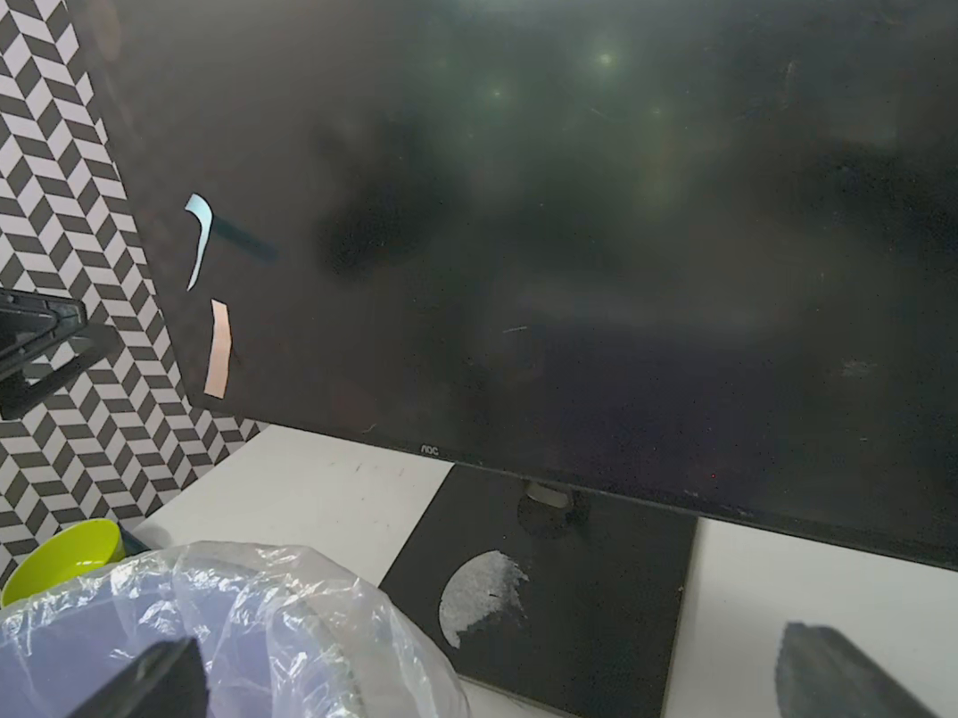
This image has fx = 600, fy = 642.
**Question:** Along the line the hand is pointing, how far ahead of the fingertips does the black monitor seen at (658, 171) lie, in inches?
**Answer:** about 7.3 in

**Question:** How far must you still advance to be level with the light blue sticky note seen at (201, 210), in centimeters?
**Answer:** about 37.0 cm

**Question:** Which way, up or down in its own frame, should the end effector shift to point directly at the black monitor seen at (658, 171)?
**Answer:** up

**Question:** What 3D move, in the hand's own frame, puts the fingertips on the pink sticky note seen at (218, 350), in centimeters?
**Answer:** left: 18.1 cm; down: 16.7 cm; forward: 36.8 cm

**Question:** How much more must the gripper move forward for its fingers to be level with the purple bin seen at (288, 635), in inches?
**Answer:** about 2.8 in

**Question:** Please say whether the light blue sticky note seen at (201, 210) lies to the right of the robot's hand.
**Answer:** no

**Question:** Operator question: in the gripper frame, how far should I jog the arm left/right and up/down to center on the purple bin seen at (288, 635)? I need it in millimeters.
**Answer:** left: 52 mm; down: 95 mm

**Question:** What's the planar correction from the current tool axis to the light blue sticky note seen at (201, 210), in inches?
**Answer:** left: 7.0 in; down: 2.1 in

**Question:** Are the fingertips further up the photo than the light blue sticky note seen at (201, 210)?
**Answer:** no

